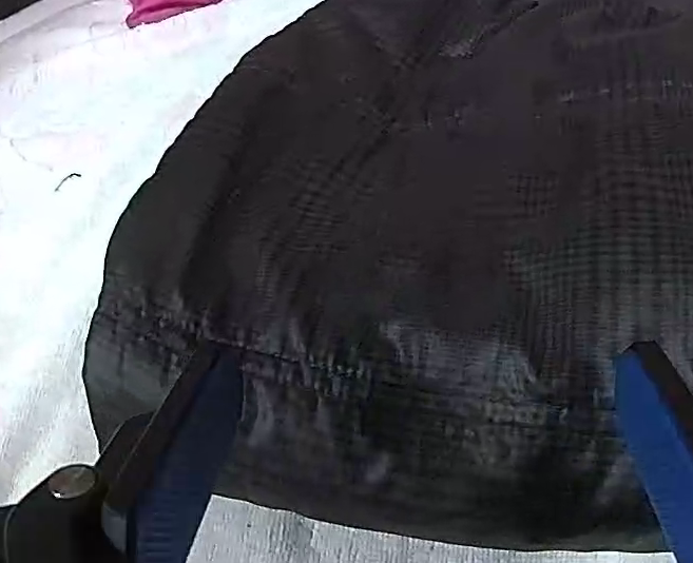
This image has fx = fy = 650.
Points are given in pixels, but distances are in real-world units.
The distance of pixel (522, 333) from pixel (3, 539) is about 12 cm.
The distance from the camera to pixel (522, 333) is 15 cm.
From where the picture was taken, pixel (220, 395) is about 11 cm away.
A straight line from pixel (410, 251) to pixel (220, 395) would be 8 cm long.
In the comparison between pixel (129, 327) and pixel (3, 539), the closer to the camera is pixel (3, 539).
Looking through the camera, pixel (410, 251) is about 17 cm away.
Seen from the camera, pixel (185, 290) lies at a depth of 17 cm.
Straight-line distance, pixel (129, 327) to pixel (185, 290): 2 cm.
